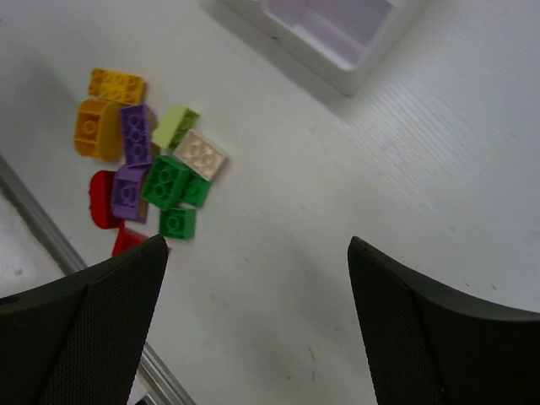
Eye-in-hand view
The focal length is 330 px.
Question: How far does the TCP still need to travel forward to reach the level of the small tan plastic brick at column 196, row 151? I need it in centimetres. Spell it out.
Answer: Seventeen centimetres.

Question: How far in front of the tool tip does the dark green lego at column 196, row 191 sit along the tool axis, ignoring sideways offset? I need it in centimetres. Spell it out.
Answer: Fifteen centimetres.

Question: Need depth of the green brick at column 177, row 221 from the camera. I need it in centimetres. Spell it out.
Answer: Thirty-four centimetres.

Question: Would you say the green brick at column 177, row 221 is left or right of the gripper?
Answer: Left.

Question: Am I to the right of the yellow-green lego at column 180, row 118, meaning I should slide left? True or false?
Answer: True.

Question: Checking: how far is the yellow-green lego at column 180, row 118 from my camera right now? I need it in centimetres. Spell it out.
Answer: Thirty-three centimetres.

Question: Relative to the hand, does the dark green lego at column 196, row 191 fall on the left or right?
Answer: Left.

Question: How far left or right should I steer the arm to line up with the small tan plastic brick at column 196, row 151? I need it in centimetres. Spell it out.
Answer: Seven centimetres to the left.

